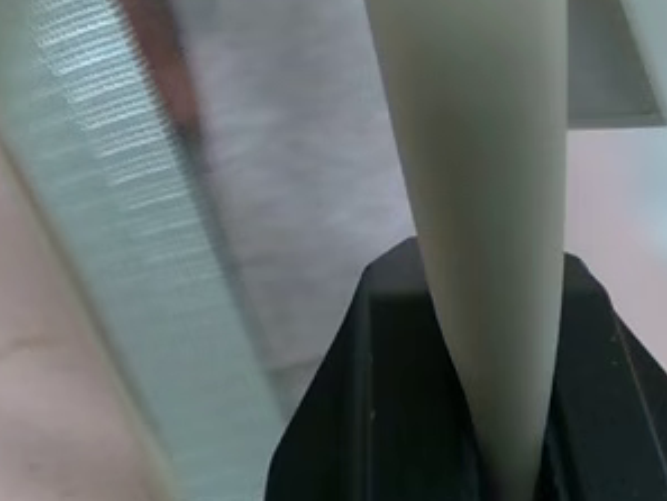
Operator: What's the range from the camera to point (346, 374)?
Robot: 6.8 cm
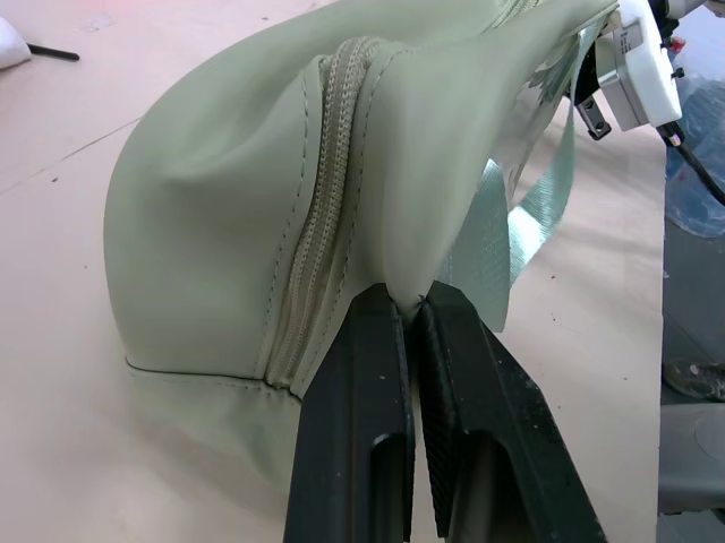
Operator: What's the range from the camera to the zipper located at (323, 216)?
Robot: 9.5 cm
